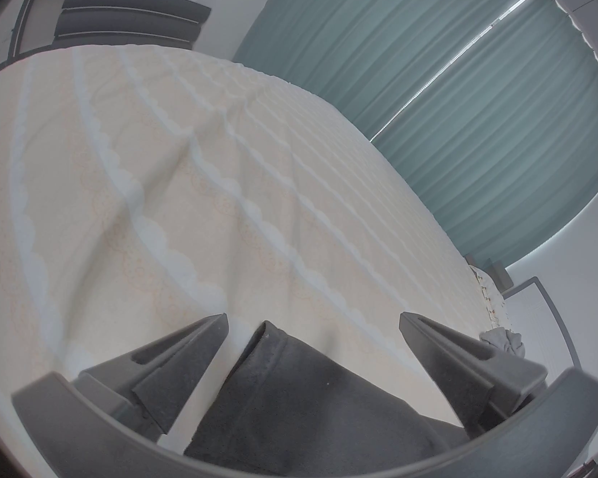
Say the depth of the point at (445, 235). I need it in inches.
Approximately 34.6 inches
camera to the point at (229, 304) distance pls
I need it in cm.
Approximately 11.2 centimetres
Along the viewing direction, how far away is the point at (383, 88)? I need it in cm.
Approximately 102.0 centimetres
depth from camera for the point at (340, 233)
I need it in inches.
Approximately 9.0 inches
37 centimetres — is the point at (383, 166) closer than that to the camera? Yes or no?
No
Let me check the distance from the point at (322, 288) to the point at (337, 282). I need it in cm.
Approximately 2.2 centimetres
